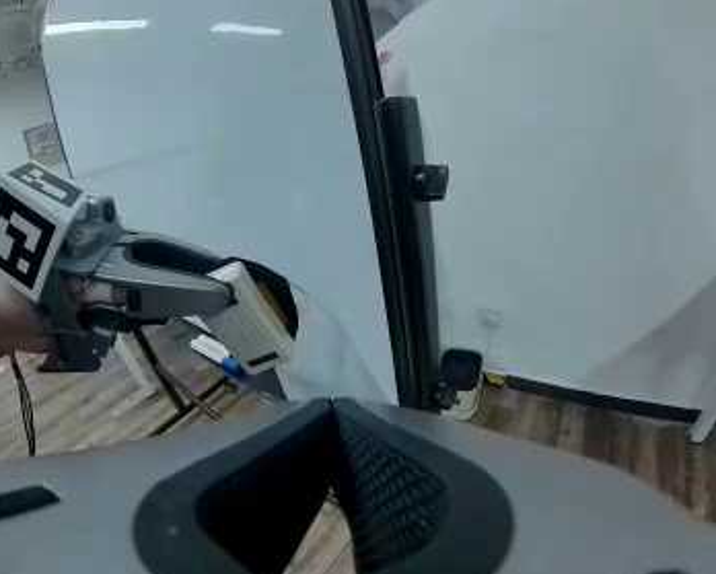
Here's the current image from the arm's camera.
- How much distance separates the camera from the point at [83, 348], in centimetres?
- Approx. 20.4cm.
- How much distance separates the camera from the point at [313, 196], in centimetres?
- Approx. 25.5cm.
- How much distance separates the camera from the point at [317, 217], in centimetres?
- Approx. 26.5cm.
